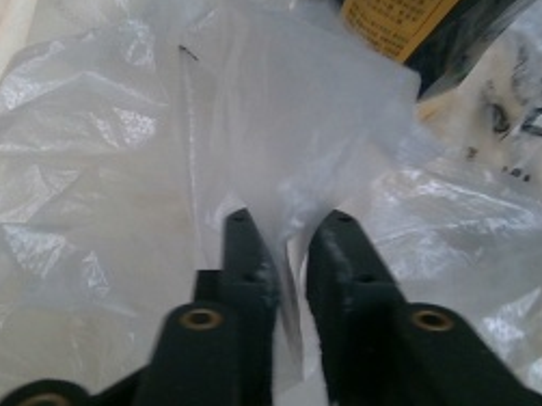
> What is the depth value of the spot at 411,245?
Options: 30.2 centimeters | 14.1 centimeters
14.1 centimeters
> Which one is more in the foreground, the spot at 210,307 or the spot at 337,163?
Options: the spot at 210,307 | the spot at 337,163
the spot at 210,307
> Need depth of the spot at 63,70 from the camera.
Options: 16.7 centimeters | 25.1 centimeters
16.7 centimeters
